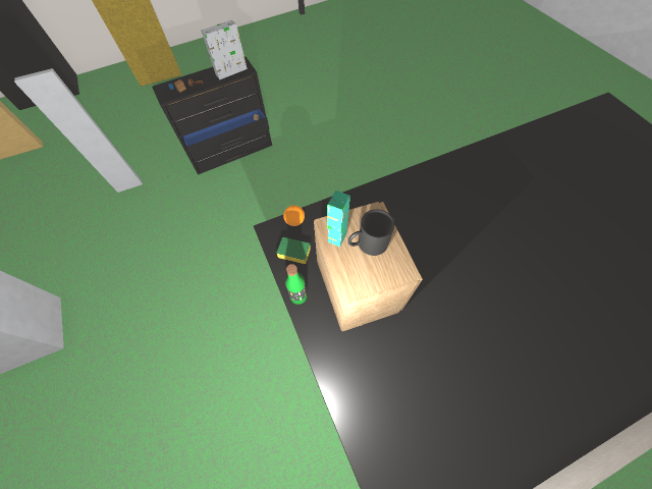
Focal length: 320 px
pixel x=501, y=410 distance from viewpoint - 0.955 m
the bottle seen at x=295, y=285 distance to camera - 0.980 m
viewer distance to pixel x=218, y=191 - 2.337 m
